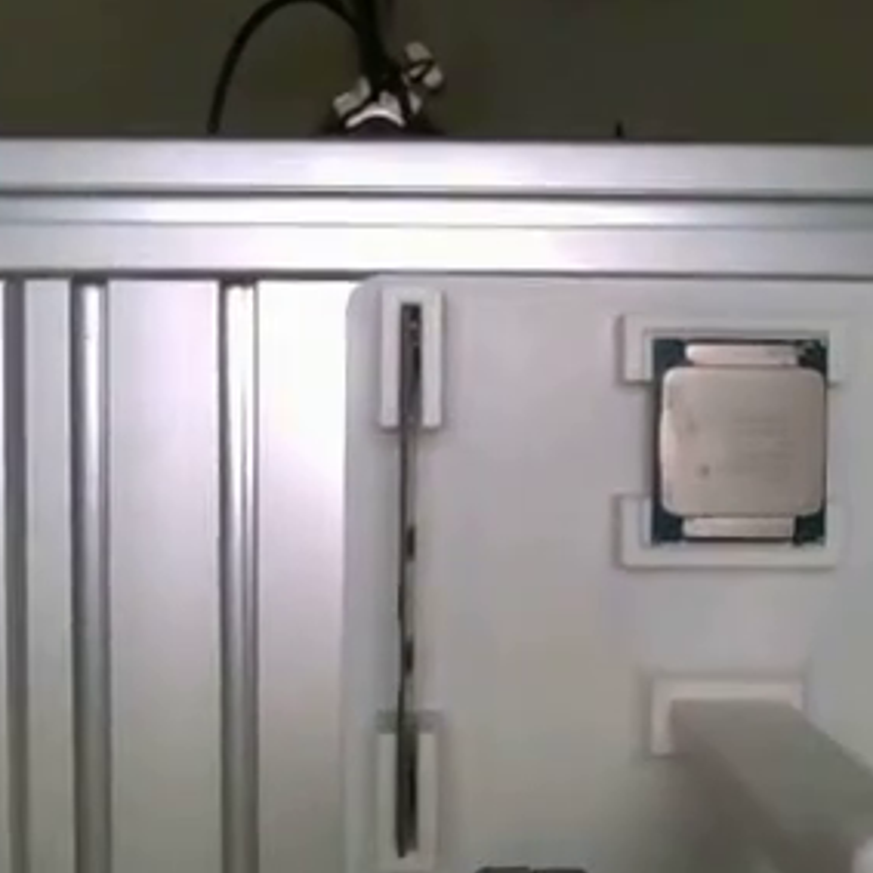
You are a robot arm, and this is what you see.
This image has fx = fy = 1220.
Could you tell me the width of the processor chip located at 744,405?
Approximately 4.3 cm.
